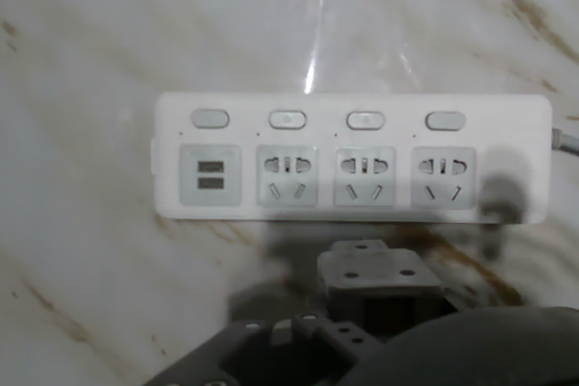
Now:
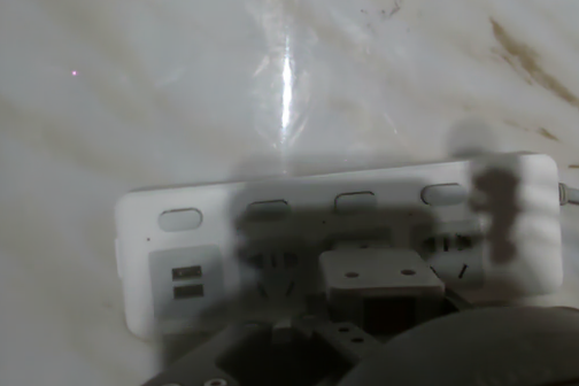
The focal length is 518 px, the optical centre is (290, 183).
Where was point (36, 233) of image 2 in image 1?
[83, 130]
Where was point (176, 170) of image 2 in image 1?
[210, 86]
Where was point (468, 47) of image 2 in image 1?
[482, 1]
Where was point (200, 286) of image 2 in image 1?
[221, 180]
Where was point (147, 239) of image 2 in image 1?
[180, 133]
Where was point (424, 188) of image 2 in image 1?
[429, 114]
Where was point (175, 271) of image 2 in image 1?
[200, 164]
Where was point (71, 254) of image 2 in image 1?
[111, 151]
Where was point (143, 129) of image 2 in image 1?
[185, 47]
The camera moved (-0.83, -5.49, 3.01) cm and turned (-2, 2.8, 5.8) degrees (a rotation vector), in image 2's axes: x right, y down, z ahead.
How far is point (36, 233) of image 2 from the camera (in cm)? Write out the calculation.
Match in image 1: (83, 130)
Lens distortion: small
With the camera's turn undone = (83, 130) rotated by (2, -2.8, -5.8) degrees = (47, 133)
Shift in y = 133 − 233 = -100 px
Pixels from centre = 133 − 183 = -50 px
Depth = (focal length × move down − pixels from centre × move ahead) / shift = (518 × (-5.49) − (-50) × 3.01) / (-100) = (-2843.82 − (-150.5)) / (-100) = -2693.32 / (-100) = 26.9 cm
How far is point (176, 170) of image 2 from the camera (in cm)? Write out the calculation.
Match in image 1: (210, 86)
Lens distortion: small
With the camera's turn undone = (210, 86) rotated by (2, -2.8, -5.8) degrees = (173, 76)
Shift in y = 76 − 170 = -94 px
Pixels from centre = 76 − 183 = -107 px
Depth = (focal length × move down − pixels from centre × move ahead) / shift = (518 × (-5.49) − (-107) × 3.01) / (-94) = (-2843.82 − (-322.07)) / (-94) = -2521.75 / (-94) = 26.8 cm
